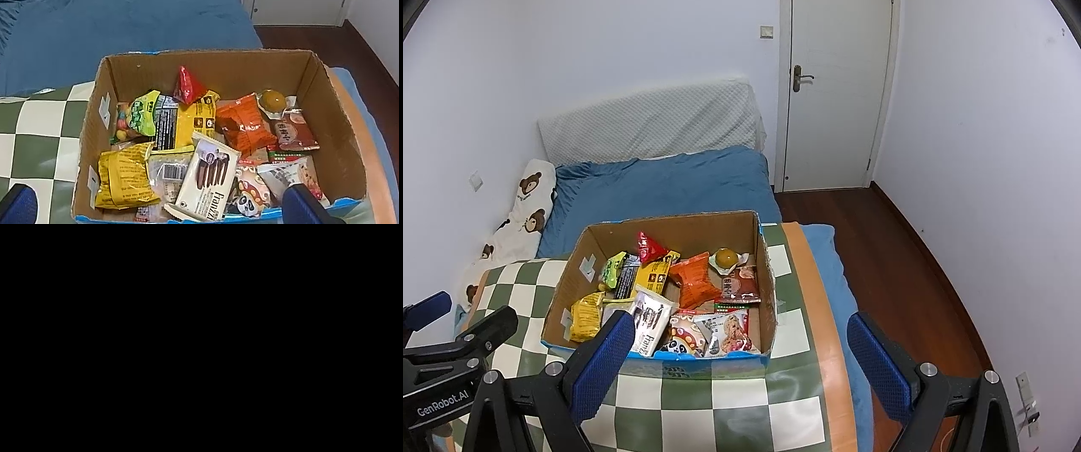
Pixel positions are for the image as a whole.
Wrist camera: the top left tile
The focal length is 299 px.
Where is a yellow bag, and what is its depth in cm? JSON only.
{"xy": [125, 176], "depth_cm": 34.9}
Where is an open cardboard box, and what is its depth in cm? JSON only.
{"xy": [336, 128], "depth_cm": 36.2}
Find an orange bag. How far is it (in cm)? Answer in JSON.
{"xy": [244, 128], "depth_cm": 42.1}
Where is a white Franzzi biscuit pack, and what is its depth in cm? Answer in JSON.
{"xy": [207, 182], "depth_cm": 35.3}
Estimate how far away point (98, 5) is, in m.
1.384
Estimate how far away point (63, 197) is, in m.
0.399
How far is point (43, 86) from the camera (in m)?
1.066
